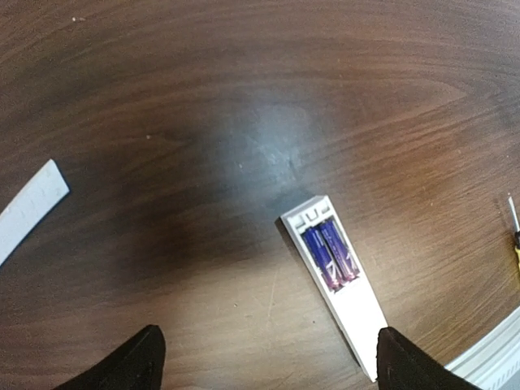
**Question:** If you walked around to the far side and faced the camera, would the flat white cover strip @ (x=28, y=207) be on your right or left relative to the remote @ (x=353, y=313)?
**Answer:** right

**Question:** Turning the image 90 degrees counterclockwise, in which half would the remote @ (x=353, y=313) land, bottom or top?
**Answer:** top

